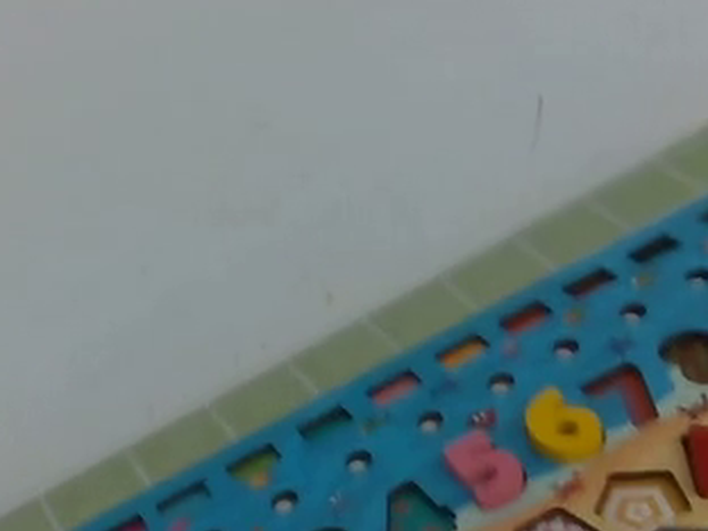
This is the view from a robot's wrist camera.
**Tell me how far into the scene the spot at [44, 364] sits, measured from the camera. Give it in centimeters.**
64.7 cm

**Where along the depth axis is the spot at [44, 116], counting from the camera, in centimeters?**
59.1 cm

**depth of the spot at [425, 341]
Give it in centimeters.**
69.5 cm

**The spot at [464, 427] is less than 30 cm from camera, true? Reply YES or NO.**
NO

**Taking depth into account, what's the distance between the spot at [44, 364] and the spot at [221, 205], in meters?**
0.114 m

